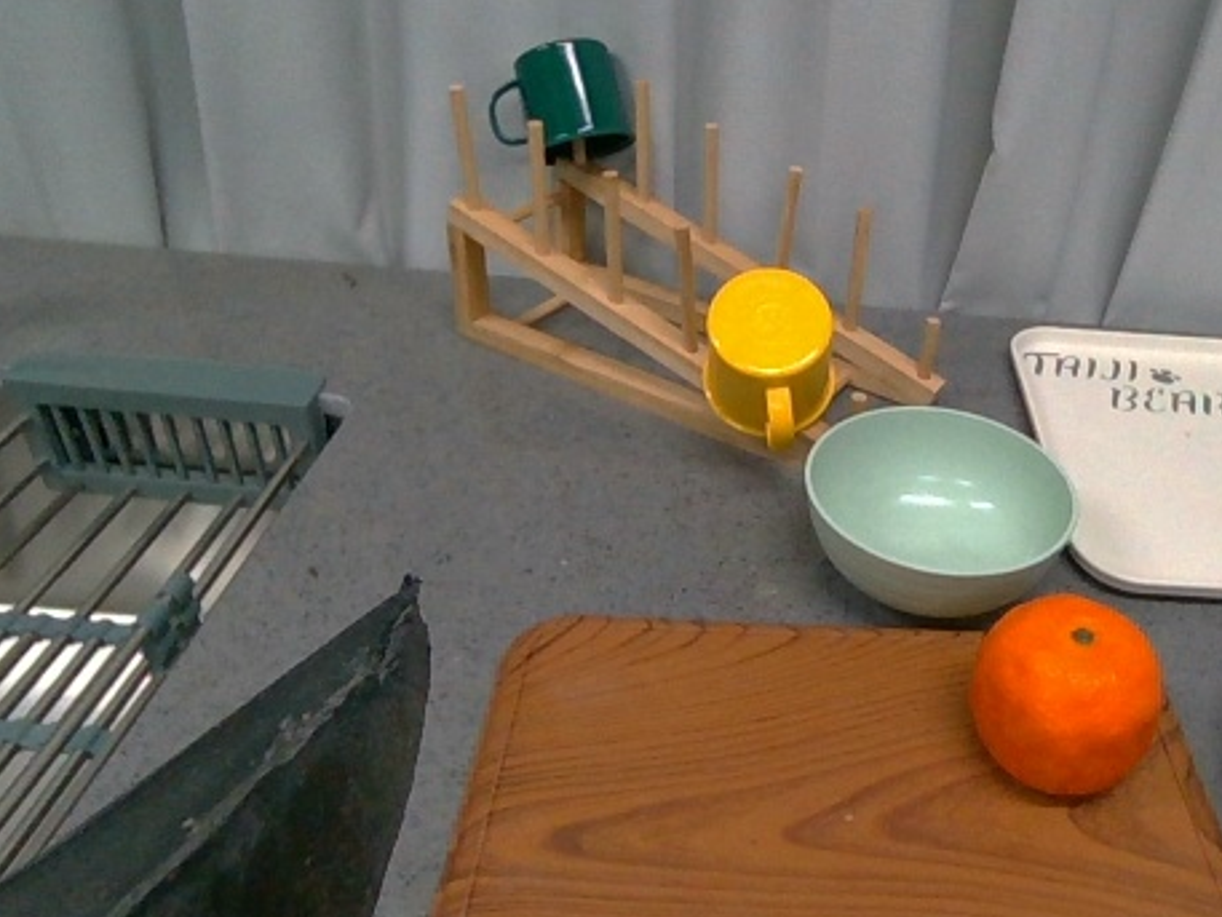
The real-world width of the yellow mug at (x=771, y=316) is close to 65 millimeters.
